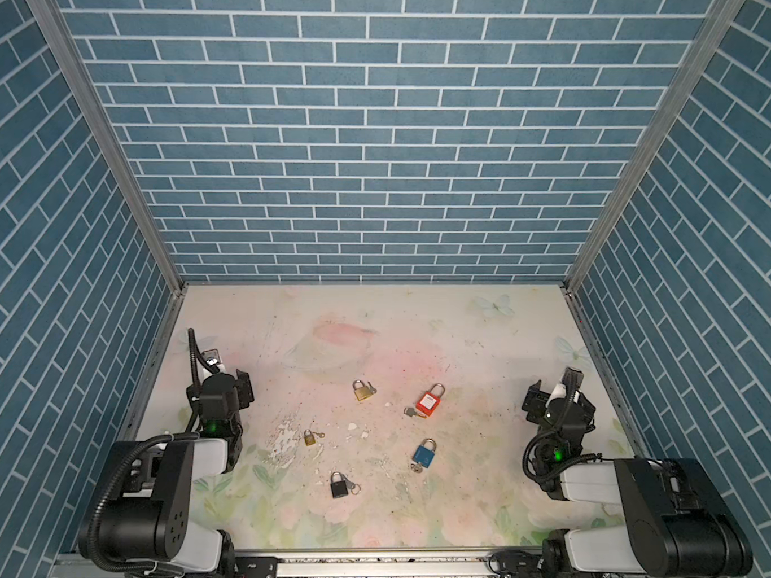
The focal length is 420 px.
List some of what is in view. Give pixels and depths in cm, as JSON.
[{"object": "black padlock with key", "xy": [340, 486], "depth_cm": 85.5}]
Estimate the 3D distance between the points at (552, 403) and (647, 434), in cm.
42.6
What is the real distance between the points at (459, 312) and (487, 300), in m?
0.105
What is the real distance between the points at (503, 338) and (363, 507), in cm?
57.7
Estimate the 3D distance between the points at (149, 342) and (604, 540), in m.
1.096
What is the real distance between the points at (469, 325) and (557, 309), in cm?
27.6
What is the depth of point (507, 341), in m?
1.116
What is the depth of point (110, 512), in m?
0.448
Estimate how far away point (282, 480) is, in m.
0.869
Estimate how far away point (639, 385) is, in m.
0.985
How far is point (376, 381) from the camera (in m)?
1.028
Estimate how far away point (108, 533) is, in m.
0.437
